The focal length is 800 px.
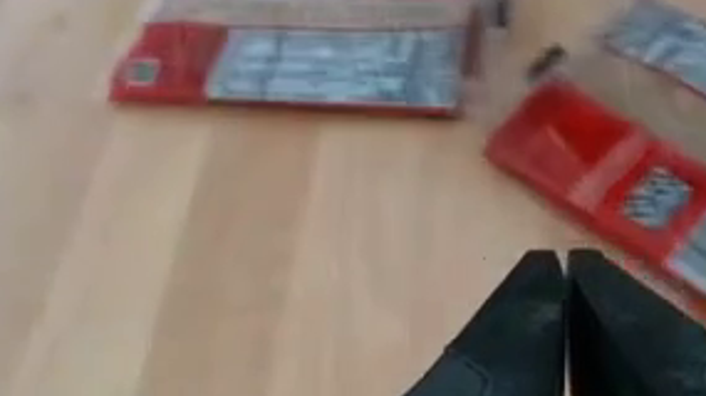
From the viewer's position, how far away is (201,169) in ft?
1.131

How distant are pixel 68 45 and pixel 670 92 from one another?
28.7cm

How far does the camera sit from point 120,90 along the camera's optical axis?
1.228ft

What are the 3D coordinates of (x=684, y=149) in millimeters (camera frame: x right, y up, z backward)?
(119, 17, -273)

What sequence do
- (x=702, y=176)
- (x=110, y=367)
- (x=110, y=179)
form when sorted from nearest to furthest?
1. (x=702, y=176)
2. (x=110, y=367)
3. (x=110, y=179)

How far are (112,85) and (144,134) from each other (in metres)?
0.031

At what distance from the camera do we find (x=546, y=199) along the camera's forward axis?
11.20 inches

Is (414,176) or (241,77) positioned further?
(241,77)

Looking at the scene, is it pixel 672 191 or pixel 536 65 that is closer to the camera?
pixel 672 191

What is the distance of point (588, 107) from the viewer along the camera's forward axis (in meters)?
0.295

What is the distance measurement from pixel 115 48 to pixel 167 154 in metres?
0.082

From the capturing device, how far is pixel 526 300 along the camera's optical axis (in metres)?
0.087

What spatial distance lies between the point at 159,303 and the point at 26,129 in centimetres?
12.6

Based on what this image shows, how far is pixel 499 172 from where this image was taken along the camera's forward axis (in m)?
0.306

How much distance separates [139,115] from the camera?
373 millimetres

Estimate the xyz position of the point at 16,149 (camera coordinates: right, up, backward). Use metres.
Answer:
(-0.144, 0.022, -0.379)

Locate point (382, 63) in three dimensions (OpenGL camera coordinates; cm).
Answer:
(1.3, 5.7, -34.1)

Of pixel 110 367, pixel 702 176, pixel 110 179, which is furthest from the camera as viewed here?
pixel 110 179

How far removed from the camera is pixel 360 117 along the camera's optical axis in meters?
0.340

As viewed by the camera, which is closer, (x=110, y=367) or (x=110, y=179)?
(x=110, y=367)

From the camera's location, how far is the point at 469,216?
29.8cm

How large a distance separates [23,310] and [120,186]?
5.9 centimetres

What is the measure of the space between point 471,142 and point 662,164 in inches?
3.05
